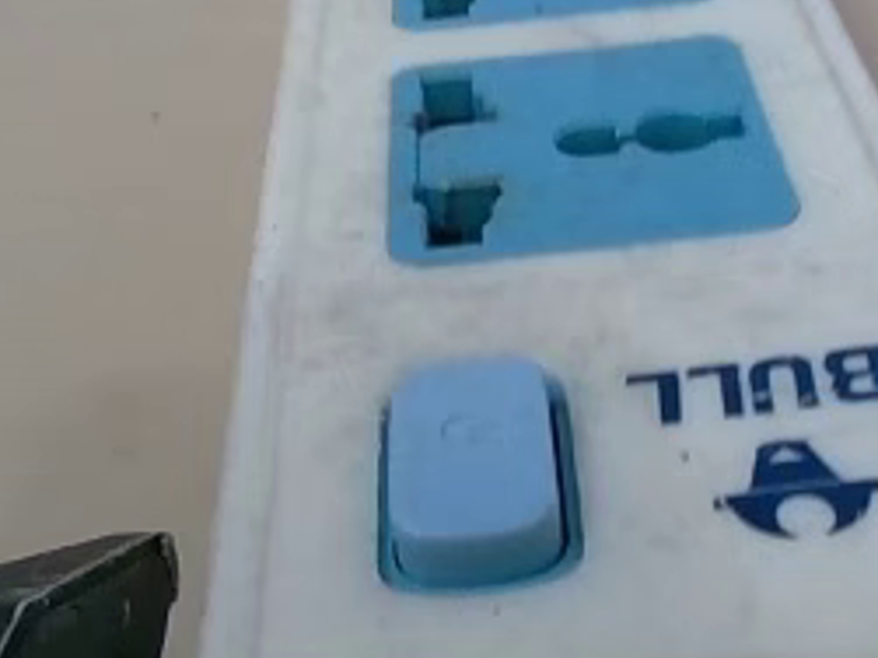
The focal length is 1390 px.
[INFO] distance from the blue switch at (477,502) to the charger at (662,579): 0.5 in
[INFO] the blue switch grasp width: 0.4 in
[INFO] the blue switch camera distance: 3.3 in
[INFO] the charger at (662,579) observed depth: 3.2 in
